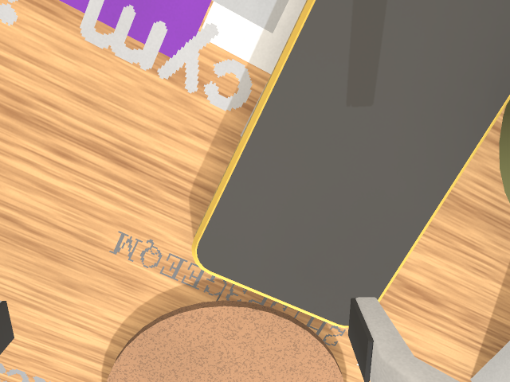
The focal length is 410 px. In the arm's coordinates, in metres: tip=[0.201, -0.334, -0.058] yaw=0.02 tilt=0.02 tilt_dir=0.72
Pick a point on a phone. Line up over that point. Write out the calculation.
Phone: pixel (355, 148)
Spot straight below the gripper: (193, 267)
Offset right in the picture ≈ 0.057 m
Offset up in the picture ≈ 0.046 m
Picture right, in the arm's axes = (cos(yaw), sin(yaw)) = (cos(0.02), sin(0.02)) = (1.000, 0.020)
Picture up, in the arm's axes = (-sin(yaw), cos(yaw)) = (-0.020, 1.000)
Move = offset right × picture right + offset up × picture up = 0.057 × (1.000, 0.020) + 0.046 × (-0.020, 1.000) = (0.056, 0.047) m
New position = tip + move = (0.201, -0.334) + (0.056, 0.047) = (0.257, -0.287) m
Distance to move = √(0.056² + 0.047²) = 0.073 m
Lined up to begin with (within 0.02 m)? 0.073 ≥ 0.02, so no
